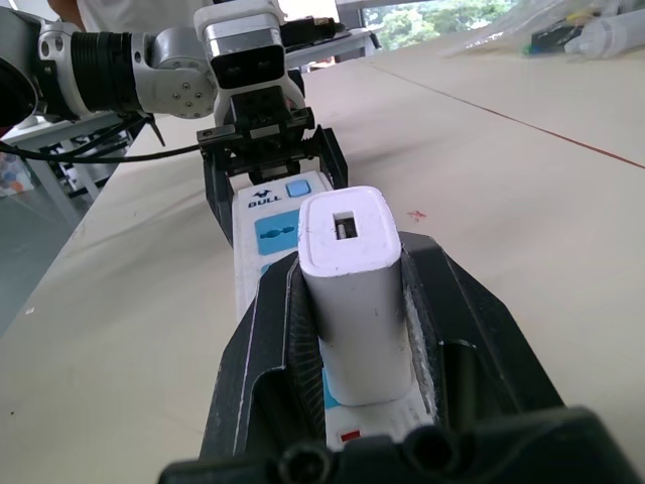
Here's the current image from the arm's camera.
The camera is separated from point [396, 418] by 10 centimeters.
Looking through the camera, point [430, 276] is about 7 centimeters away.
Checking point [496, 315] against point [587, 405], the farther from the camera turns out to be point [587, 405].
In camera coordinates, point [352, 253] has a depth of 8 centimeters.
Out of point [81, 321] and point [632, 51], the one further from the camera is point [632, 51].
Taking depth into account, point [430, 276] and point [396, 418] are 4 centimeters apart.
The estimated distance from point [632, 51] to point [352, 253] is 56 centimeters.
